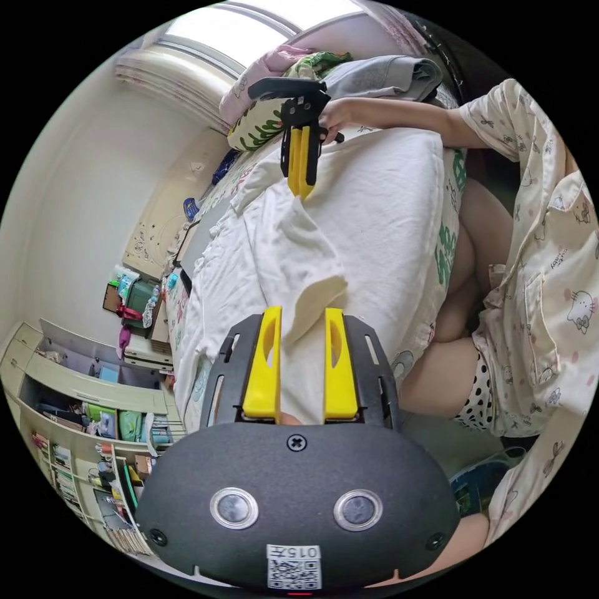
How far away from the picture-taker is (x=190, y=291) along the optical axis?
2.828ft

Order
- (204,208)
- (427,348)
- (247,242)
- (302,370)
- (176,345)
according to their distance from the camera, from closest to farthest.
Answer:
(302,370)
(427,348)
(247,242)
(176,345)
(204,208)

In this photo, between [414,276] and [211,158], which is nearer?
[414,276]

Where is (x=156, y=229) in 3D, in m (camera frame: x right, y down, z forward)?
(-2.289, -1.170, 2.006)

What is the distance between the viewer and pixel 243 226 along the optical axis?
22.55 inches

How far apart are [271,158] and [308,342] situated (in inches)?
24.27

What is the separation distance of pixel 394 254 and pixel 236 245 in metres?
0.501

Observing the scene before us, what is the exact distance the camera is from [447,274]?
27.7cm

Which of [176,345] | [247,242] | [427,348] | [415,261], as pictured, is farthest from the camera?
[176,345]

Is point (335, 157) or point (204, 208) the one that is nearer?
point (335, 157)

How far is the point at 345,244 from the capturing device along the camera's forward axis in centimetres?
27.7

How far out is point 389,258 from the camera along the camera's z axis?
222mm

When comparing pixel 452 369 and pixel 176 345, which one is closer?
pixel 452 369

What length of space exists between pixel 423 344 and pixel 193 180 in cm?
339.4

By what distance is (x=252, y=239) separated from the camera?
49.2 cm

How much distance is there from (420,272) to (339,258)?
12.8cm

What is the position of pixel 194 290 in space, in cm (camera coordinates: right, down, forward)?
(-52.8, -7.0, 75.5)

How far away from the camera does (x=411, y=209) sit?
215 mm

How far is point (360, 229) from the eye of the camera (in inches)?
10.45

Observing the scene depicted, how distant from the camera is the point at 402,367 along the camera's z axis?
268 millimetres

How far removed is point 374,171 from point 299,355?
39.1 centimetres

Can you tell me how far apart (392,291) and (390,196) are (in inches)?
6.88

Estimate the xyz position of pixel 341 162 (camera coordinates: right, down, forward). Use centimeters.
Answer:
(9.8, -35.8, 34.7)
